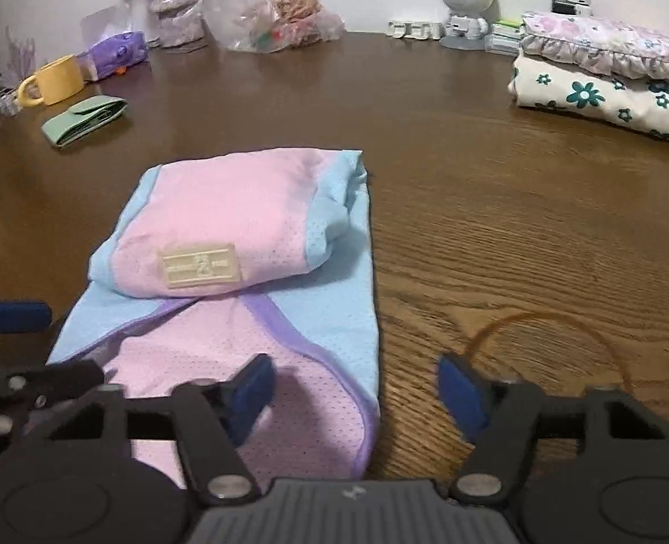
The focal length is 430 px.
Q: Depth check: is pixel x=190, y=396 in front of the wooden table at x=557, y=243 from the camera's point of view?
A: yes
Q: Depth check: is pixel x=314, y=214 in front of pixel x=403, y=461 from the camera's point of view?
A: no
Q: Depth check: is pixel x=634, y=23 in front of pixel x=203, y=190 from the camera's point of view?
A: no
